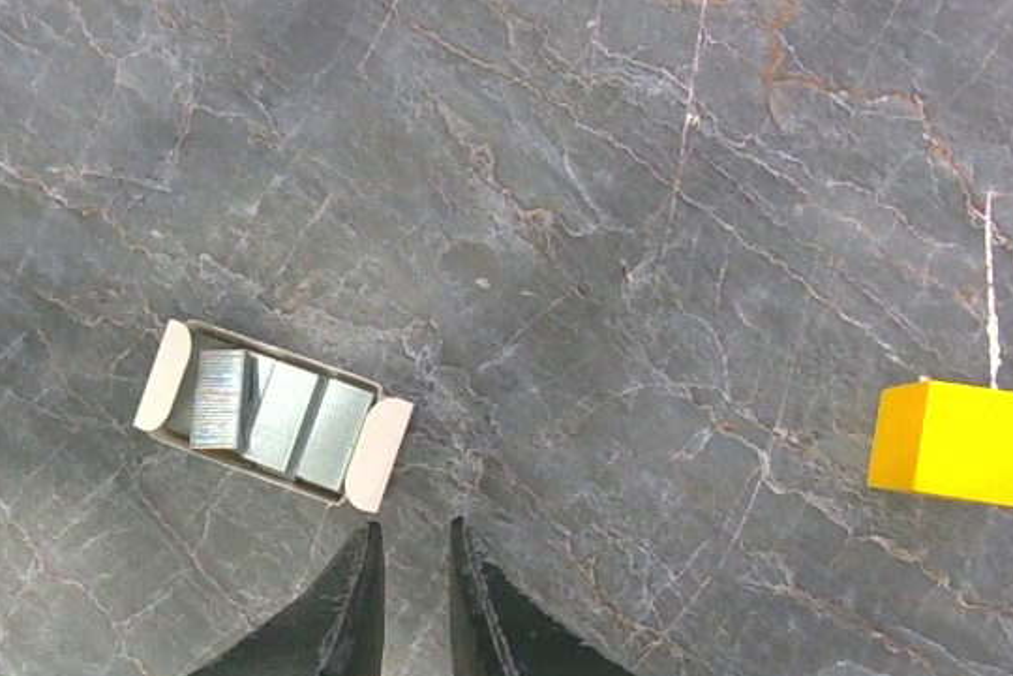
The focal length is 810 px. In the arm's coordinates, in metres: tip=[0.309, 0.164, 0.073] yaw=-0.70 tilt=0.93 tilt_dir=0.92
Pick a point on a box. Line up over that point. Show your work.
Box: pixel (166, 391)
Going straight down, the gripper lands at: (435, 524)
Error right in the image ≈ -0.067 m
Error up in the image ≈ 0.034 m
Image right, in the arm's axes = (cos(yaw), sin(yaw)) = (cos(-0.70), sin(-0.70)) = (0.765, -0.644)
Image up, in the arm's axes = (-sin(yaw), cos(yaw)) = (0.644, 0.765)
Move = error right × image right + error up × image up = -0.067 × (0.765, -0.644) + 0.034 × (0.644, 0.765) = (-0.029, 0.069) m
New position = tip + move = (0.309, 0.164) + (-0.029, 0.069) = (0.280, 0.233) m
Length of the move = √((-0.029)² + 0.069²) = 0.075 m
Lined up before the move (within 0.02 m)? 0.075 ≥ 0.02, so no
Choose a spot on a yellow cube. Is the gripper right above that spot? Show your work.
Yellow cube: pixel (955, 449)
Going straight down, the gripper lands at: (435, 524)
Error right in the image ≈ 0.118 m
Error up in the image ≈ 0.018 m
Image right, in the arm's axes = (cos(yaw), sin(yaw)) = (cos(-0.70), sin(-0.70)) = (0.765, -0.644)
Image up, in the arm's axes = (-sin(yaw), cos(yaw)) = (0.644, 0.765)
Move = error right × image right + error up × image up = 0.118 × (0.765, -0.644) + 0.018 × (0.644, 0.765) = (0.102, -0.062) m
New position = tip + move = (0.309, 0.164) + (0.102, -0.062) = (0.411, 0.102) m
Length of the move = √(0.102² + (-0.062)²) = 0.119 m
Lined up (within 0.02 m)? 0.119 ≥ 0.02, so no
